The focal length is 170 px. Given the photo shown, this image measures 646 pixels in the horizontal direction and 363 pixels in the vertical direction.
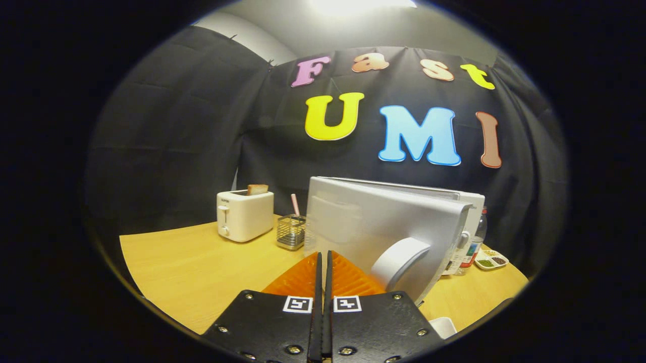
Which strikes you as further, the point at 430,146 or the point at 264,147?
the point at 264,147

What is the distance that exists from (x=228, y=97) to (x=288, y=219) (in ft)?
3.137

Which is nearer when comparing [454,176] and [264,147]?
[454,176]

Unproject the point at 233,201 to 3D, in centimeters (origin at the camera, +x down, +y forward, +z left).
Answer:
(4.6, 42.4, 27.0)

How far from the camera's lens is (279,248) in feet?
1.479

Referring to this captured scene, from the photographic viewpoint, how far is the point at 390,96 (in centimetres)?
62.1

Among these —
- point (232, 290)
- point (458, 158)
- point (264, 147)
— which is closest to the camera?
point (232, 290)

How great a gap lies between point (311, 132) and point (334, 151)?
0.168m

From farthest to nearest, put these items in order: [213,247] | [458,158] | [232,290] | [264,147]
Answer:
1. [264,147]
2. [458,158]
3. [213,247]
4. [232,290]

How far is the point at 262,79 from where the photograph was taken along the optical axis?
941mm

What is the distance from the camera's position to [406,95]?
1.928 ft

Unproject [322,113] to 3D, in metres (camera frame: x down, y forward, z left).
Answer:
(-0.426, 0.749, 0.025)

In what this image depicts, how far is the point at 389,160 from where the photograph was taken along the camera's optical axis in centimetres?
62.6

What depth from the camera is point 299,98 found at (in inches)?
32.40

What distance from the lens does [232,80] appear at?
2.405 feet

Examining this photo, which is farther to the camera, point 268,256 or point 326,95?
point 326,95

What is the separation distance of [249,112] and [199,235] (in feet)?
3.097

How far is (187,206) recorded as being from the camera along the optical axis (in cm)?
66.7

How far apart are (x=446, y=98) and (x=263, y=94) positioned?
1.129 m

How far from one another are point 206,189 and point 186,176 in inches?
6.42

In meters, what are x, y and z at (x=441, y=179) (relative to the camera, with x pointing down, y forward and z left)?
(-0.038, 0.535, -0.445)

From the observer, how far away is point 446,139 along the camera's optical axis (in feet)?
1.676

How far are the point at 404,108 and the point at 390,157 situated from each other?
0.901 ft
